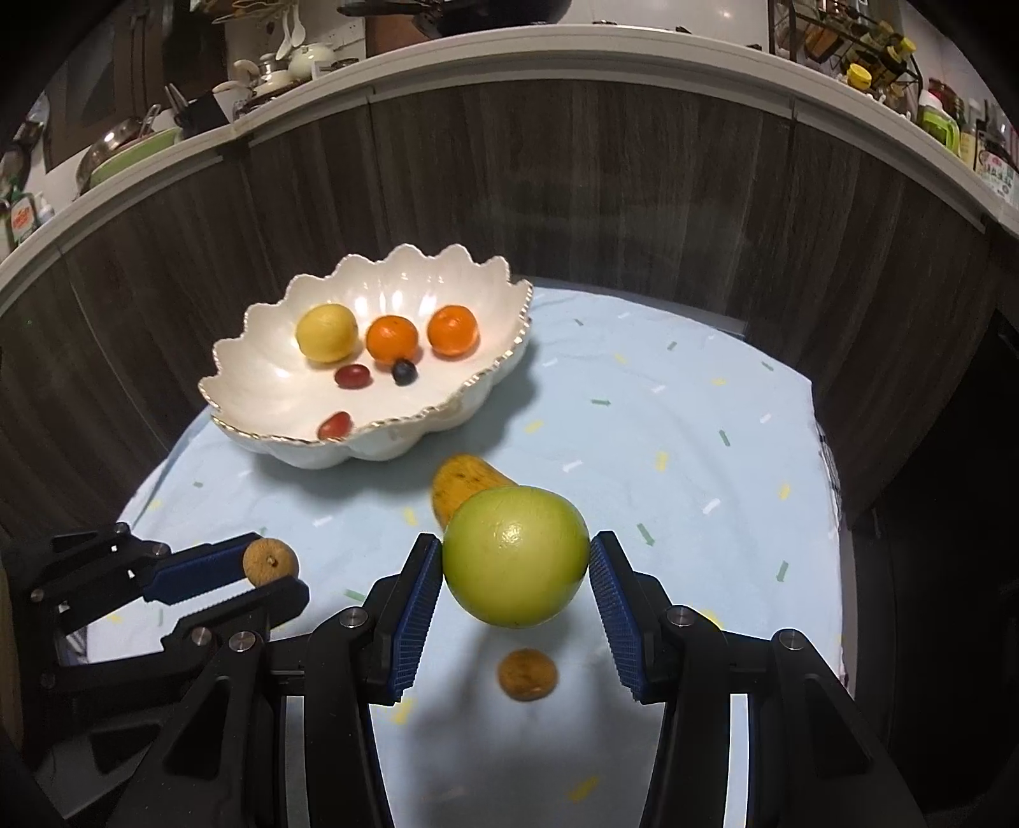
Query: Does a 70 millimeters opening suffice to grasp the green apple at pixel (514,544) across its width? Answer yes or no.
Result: Yes.
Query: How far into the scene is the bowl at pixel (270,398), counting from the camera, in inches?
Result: I'd estimate 11.8 inches.
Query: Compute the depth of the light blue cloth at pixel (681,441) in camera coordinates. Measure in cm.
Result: Close to 26.8 centimeters.
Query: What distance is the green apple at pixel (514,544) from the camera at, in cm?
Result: Depth: 10.5 centimeters.
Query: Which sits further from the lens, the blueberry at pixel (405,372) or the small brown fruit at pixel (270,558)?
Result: I'd go with the blueberry.
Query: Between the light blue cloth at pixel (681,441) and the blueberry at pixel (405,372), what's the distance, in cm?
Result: That's roughly 22.0 centimeters.
